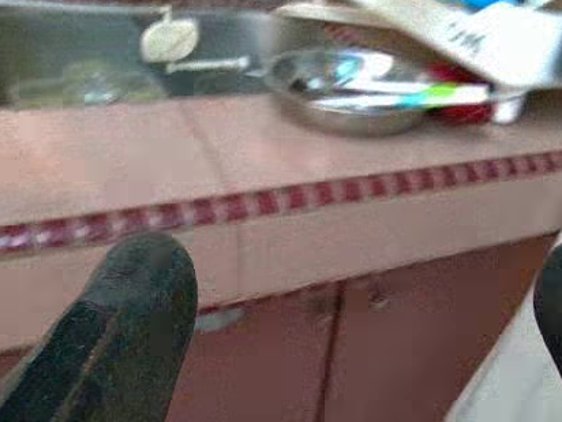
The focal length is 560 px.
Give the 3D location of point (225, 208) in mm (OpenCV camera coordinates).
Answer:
(-32, -1, 327)

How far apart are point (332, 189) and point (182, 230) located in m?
0.097

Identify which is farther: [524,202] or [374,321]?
[374,321]

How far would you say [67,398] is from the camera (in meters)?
0.061

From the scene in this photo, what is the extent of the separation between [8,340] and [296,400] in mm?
322

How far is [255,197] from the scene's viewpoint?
0.335m

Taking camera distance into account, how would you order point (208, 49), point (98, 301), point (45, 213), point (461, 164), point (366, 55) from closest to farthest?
point (98, 301)
point (45, 213)
point (461, 164)
point (366, 55)
point (208, 49)

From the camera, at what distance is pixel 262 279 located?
1.174 ft

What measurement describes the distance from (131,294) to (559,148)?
0.417 meters

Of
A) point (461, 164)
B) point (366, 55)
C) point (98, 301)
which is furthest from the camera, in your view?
point (366, 55)

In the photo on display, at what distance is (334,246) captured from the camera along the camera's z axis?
363 millimetres

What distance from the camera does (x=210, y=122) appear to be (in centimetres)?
41.7

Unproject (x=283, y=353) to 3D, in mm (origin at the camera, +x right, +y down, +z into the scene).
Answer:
(2, 133, 506)

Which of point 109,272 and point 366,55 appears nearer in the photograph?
point 109,272

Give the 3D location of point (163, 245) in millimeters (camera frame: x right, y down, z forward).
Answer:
(-20, 6, 97)

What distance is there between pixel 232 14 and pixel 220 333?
46.1 centimetres

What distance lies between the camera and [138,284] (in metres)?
0.083

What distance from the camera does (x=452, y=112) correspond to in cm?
44.5

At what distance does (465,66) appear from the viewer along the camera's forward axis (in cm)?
45.8

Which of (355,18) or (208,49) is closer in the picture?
(355,18)

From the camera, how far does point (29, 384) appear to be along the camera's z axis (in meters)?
0.063

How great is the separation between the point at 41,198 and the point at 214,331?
7.57 inches

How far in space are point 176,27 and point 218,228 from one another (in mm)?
478
